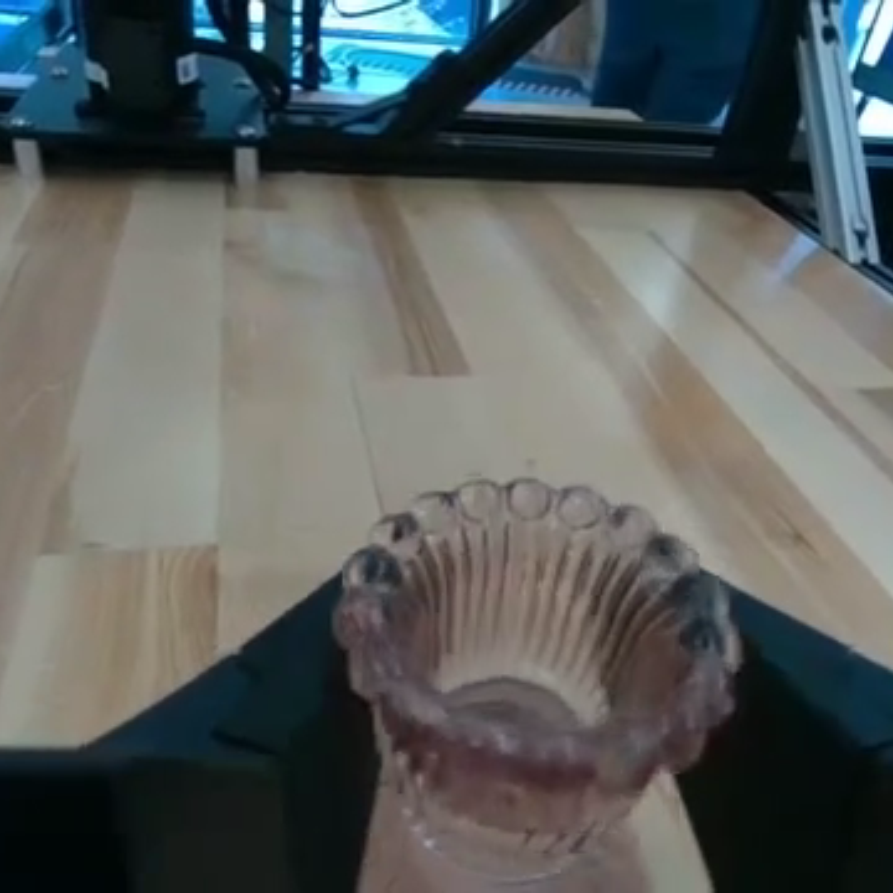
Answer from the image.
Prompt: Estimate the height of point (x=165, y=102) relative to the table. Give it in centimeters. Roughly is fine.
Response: Approximately 4 centimeters.

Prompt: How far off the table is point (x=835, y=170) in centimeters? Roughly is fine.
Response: Approximately 4 centimeters.

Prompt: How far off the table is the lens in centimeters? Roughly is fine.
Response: Approximately 15 centimeters.

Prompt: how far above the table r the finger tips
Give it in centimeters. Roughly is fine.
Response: Approximately 7 centimeters.

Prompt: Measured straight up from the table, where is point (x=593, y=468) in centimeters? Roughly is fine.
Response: Approximately 0 centimeters.

